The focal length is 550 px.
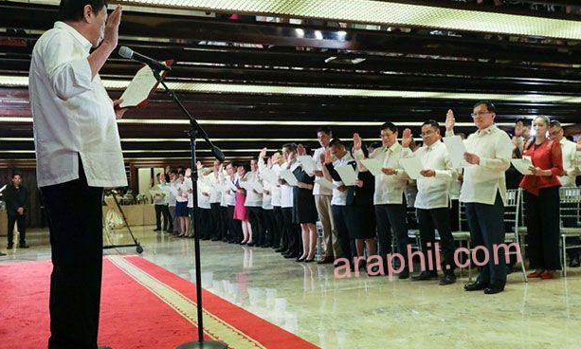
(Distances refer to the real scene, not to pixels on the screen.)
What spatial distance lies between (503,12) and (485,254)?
2165 millimetres

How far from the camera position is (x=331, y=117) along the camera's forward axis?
10596 millimetres

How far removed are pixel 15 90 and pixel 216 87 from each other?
2670mm

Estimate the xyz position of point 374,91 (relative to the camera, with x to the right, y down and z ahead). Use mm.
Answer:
(1295, -1273, 8507)

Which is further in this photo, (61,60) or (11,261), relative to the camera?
(11,261)

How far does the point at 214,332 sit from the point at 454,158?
2.36m

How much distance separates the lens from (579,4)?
484 cm

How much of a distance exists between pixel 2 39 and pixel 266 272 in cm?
370

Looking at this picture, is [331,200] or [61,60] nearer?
[61,60]

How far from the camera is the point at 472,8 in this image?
15.9 feet

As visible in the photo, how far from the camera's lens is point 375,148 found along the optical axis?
640 cm

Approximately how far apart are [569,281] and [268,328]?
3.07 meters

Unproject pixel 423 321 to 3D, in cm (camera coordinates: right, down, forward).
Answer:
(82, 91, 343)

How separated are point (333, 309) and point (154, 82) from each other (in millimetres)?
2120

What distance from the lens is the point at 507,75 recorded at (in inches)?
300

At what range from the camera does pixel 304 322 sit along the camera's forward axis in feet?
11.4

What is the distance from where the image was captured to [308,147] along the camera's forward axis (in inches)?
608

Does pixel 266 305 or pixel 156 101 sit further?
pixel 156 101

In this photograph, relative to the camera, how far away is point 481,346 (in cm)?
282

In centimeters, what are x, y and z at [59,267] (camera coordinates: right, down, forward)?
(-97, 39, 231)

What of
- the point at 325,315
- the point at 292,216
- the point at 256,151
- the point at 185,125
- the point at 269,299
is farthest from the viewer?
the point at 256,151

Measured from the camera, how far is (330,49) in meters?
6.43

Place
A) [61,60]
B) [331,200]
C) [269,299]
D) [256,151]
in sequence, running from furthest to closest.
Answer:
[256,151] → [331,200] → [269,299] → [61,60]
